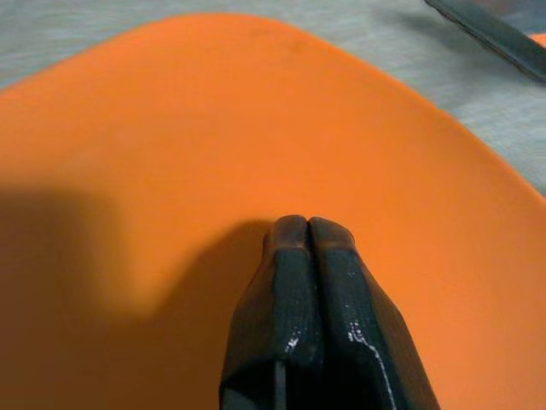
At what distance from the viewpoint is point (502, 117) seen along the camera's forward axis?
0.510 feet

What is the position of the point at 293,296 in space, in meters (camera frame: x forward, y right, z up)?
(0.061, 0.003, -0.016)

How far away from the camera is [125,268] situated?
95 mm

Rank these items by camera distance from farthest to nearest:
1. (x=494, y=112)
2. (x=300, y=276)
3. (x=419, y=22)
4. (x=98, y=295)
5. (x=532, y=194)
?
(x=419, y=22) → (x=494, y=112) → (x=532, y=194) → (x=98, y=295) → (x=300, y=276)

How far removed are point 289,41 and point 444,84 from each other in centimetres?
8.2

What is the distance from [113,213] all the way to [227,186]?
3.6cm

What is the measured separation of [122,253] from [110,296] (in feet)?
0.041

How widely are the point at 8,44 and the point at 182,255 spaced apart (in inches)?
7.35

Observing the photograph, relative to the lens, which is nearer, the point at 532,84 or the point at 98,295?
the point at 98,295

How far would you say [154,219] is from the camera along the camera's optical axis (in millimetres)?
104

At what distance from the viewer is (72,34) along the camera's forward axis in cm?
19.8

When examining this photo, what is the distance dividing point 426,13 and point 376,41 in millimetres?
52

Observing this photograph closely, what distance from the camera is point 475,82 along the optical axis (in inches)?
6.81

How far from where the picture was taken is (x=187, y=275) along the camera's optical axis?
0.095 meters

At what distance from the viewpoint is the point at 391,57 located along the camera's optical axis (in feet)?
0.605

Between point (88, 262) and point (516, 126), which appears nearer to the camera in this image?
point (88, 262)

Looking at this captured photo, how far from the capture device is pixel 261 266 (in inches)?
3.01

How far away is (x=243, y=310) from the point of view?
6.6cm

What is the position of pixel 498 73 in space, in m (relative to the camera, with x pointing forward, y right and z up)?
(0.179, 0.116, 0.069)

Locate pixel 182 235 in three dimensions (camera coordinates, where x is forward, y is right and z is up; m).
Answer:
(0.102, -0.028, -0.009)

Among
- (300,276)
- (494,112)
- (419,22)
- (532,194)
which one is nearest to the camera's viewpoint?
(300,276)

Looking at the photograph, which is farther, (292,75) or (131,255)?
(292,75)
